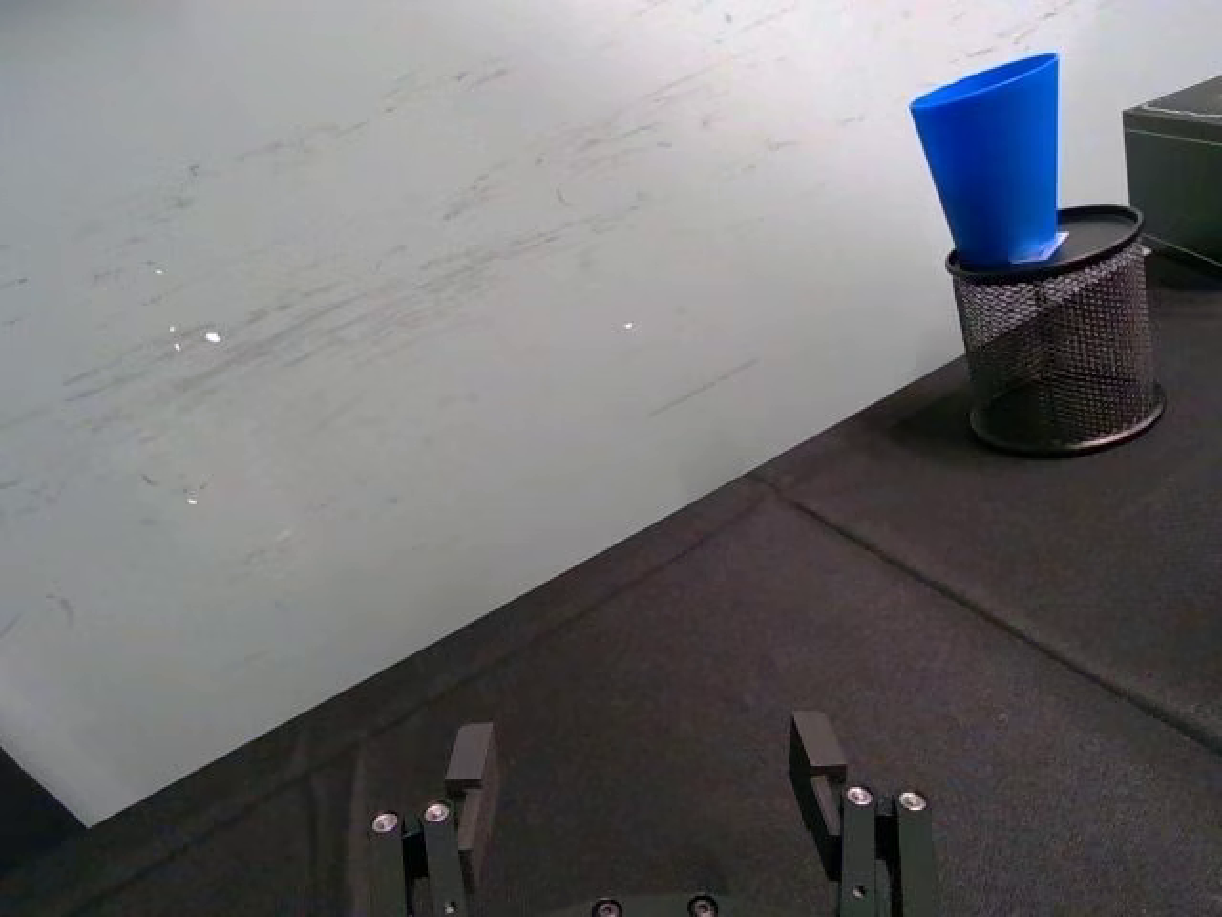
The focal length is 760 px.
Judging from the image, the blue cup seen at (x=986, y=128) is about 97 millimetres long.
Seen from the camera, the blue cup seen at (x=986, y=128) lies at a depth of 330 millimetres.
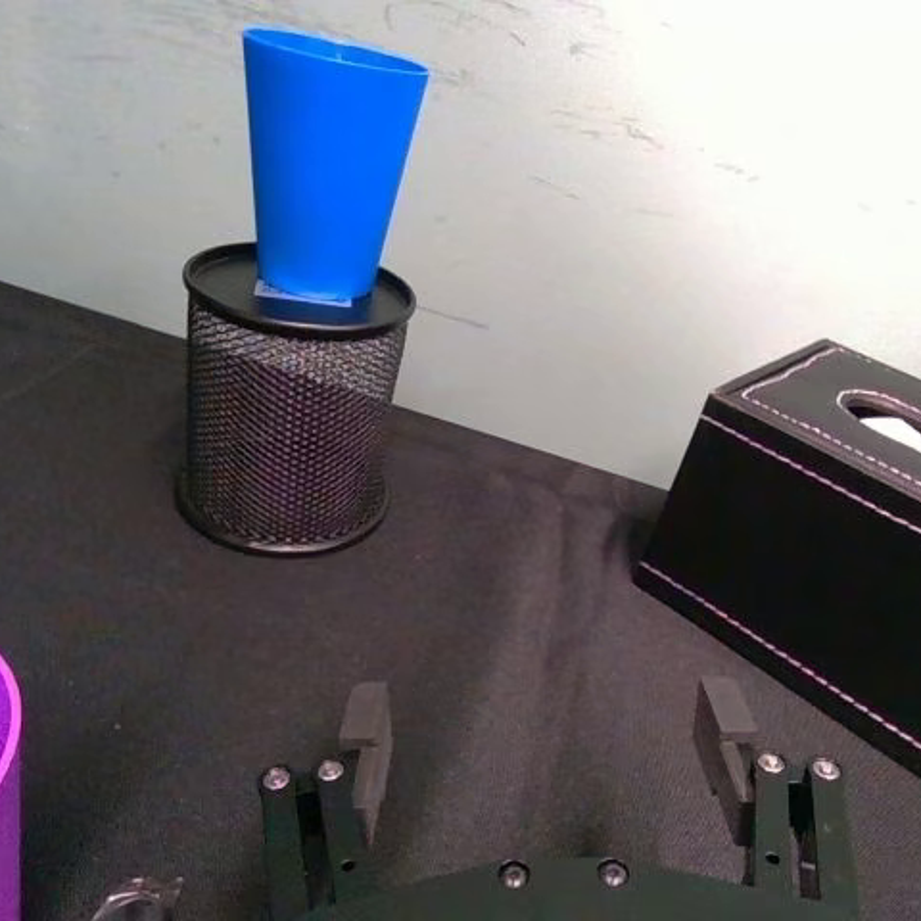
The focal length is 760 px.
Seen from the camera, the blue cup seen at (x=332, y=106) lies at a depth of 238 millimetres.
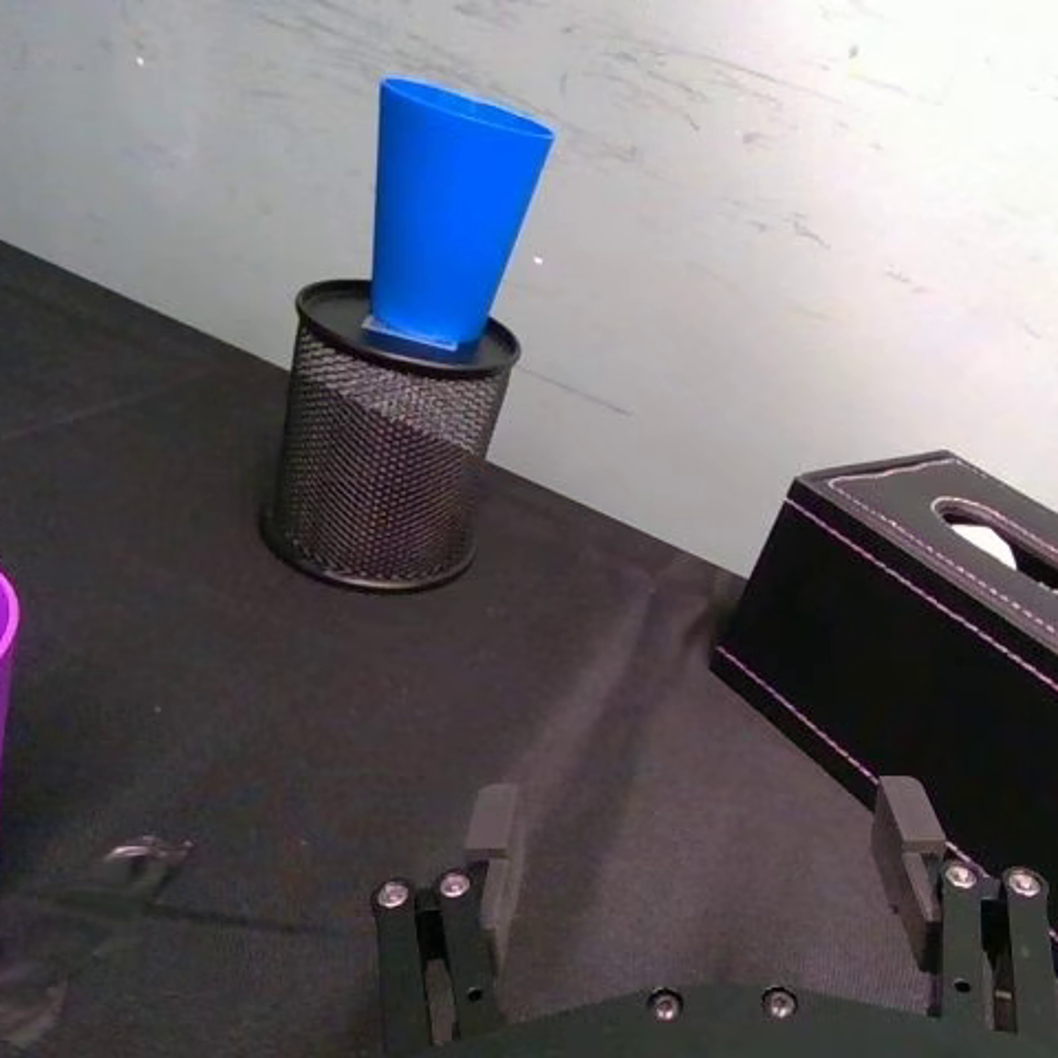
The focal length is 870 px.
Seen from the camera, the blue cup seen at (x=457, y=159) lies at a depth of 291 millimetres.
